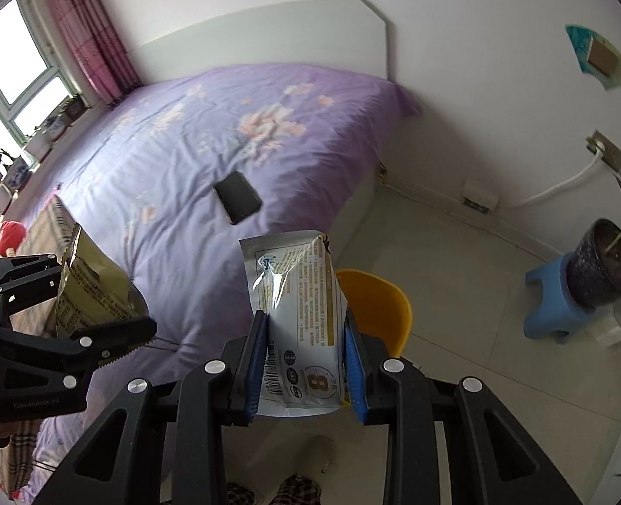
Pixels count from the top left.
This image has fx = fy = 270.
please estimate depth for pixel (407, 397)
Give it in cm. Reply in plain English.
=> The camera is 6.4 centimeters from pixel (407, 397).
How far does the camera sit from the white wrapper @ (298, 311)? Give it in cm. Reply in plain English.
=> Depth: 11.1 centimeters.
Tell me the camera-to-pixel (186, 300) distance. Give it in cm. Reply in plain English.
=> The depth is 44.3 centimeters.
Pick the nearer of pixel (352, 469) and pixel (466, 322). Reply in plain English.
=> Pixel (352, 469) is closer to the camera.
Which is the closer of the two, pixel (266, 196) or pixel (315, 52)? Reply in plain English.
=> Pixel (266, 196) is closer.
